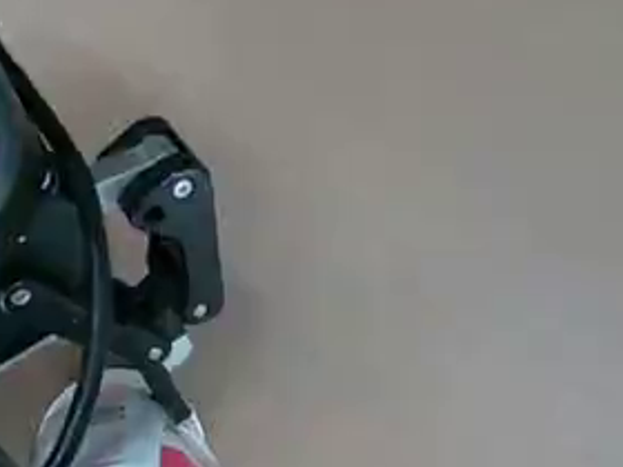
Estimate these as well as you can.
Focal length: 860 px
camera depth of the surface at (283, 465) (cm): 34.9
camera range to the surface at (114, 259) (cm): 32.2
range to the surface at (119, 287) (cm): 25.5
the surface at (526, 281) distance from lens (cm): 36.7
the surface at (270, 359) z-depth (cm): 34.8
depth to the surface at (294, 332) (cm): 35.0
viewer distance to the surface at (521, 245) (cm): 36.7
